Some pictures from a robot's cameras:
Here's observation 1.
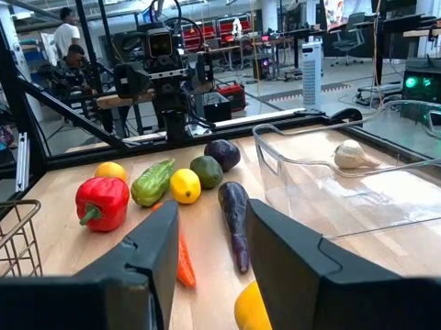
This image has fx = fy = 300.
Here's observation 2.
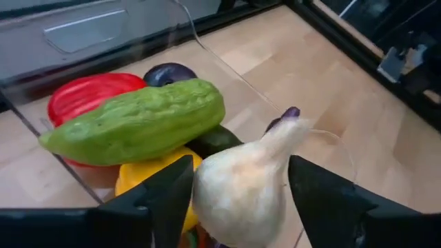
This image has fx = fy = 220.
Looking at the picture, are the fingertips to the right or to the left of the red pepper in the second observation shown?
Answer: right
